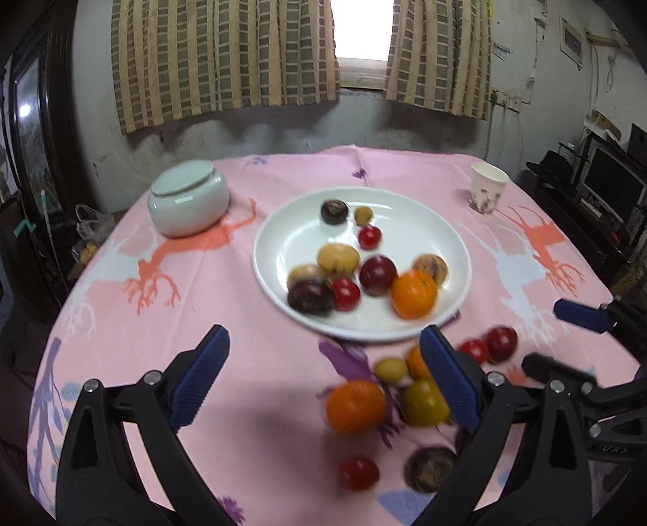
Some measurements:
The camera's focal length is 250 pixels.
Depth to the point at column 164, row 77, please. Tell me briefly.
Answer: Somewhere near 60.2 centimeters.
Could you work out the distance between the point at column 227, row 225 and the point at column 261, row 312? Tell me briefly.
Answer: Roughly 17.1 centimeters.
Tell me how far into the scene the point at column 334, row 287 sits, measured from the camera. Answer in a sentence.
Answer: It's roughly 23.3 centimeters from the lens.
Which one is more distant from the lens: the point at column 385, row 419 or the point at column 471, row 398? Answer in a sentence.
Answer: It would be the point at column 385, row 419.
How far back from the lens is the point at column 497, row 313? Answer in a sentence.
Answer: It's about 23.8 centimeters away.
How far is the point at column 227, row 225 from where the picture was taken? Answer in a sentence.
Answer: It's about 35.3 centimeters away.
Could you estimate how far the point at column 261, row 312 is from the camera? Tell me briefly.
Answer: 24.4 centimeters, roughly.
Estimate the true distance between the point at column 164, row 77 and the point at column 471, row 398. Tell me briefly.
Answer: Looks like 110.4 centimeters.
